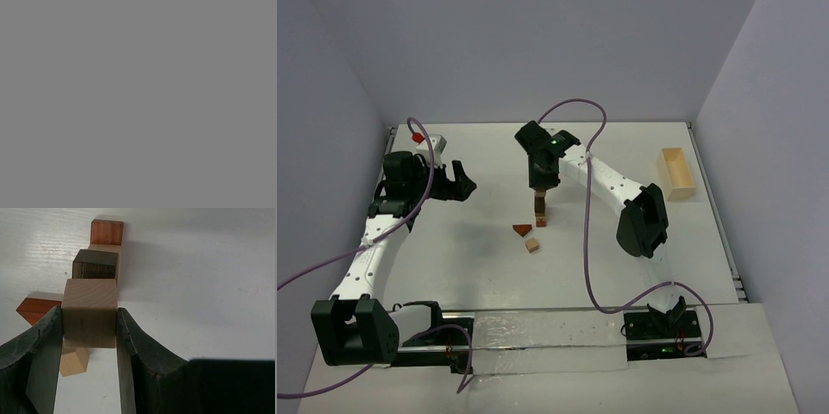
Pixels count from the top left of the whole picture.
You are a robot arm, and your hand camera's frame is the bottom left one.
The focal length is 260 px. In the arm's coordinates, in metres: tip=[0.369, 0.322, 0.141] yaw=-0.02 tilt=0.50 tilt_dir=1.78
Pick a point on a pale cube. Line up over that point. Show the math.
Pale cube: pixel (91, 303)
Going straight down, the gripper lands at: (90, 313)
Error right in the image ≈ 0.002 m
Error up in the image ≈ 0.009 m
Image right, in the arm's axes = (cos(yaw), sin(yaw)) = (cos(-0.02), sin(-0.02)) = (1.000, -0.020)
Image up, in the arm's axes = (-sin(yaw), cos(yaw)) = (0.020, 1.000)
Move = error right × image right + error up × image up = 0.002 × (1.000, -0.020) + 0.009 × (0.020, 1.000) = (0.002, 0.009) m
Goal = tip + move = (0.369, 0.322) + (0.002, 0.009) = (0.371, 0.331) m
Length of the move = √(0.002² + 0.009²) = 0.009 m
Lined up to begin with (within 0.02 m)? 0.009 < 0.02, so yes
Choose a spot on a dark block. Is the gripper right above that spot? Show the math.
Dark block: pixel (95, 264)
Going straight down, the gripper lands at: (90, 313)
Error right in the image ≈ -0.002 m
Error up in the image ≈ 0.017 m
Image right, in the arm's axes = (cos(yaw), sin(yaw)) = (cos(-0.02), sin(-0.02)) = (1.000, -0.020)
Image up, in the arm's axes = (-sin(yaw), cos(yaw)) = (0.020, 1.000)
Move = error right × image right + error up × image up = -0.002 × (1.000, -0.020) + 0.017 × (0.020, 1.000) = (-0.002, 0.017) m
Goal = tip + move = (0.369, 0.322) + (-0.002, 0.017) = (0.367, 0.339) m
Length of the move = √((-0.002)² + 0.017²) = 0.017 m
Lined up (within 0.02 m)? 0.017 < 0.02, so yes
